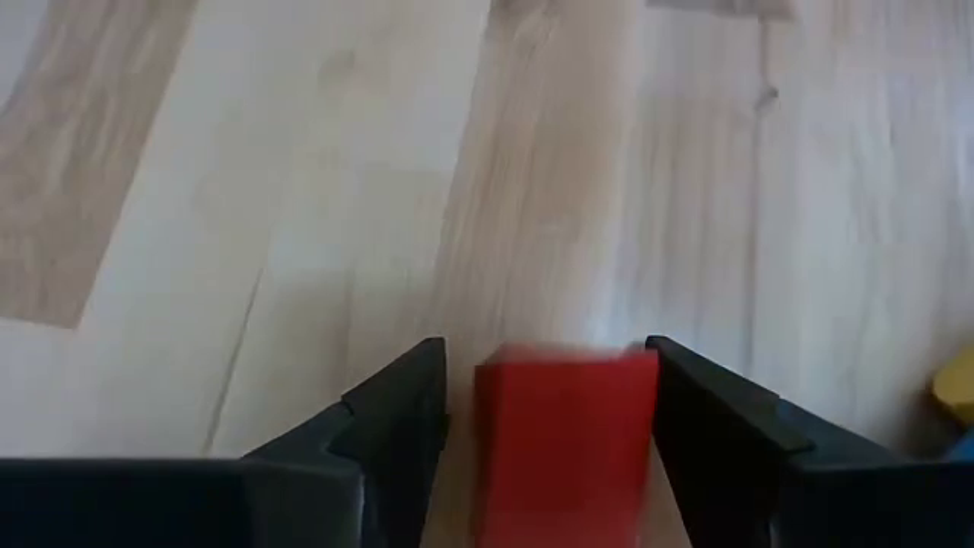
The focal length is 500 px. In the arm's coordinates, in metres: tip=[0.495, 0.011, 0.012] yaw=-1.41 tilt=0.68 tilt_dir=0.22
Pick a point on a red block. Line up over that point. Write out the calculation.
Red block: at (566, 404)
Spot straight below the gripper: (540, 360)
Offset right in the picture ≈ 0.003 m
Offset up in the picture ≈ -0.011 m
Picture right, in the arm's axes = (cos(yaw), sin(yaw)) = (cos(-1.41), sin(-1.41)) = (0.160, -0.987)
Picture up, in the arm's axes = (-sin(yaw), cos(yaw)) = (0.987, 0.160)
Move = offset right × picture right + offset up × picture up = 0.003 × (0.160, -0.987) + (-0.011) × (0.987, 0.160) = (-0.010, -0.005) m
Goal = tip + move = (0.495, 0.011) + (-0.010, -0.005) = (0.485, 0.006) m
Length of the move = √((-0.010)² + (-0.005)²) = 0.011 m
Lined up to begin with (within 0.02 m)? 0.011 < 0.02, so yes
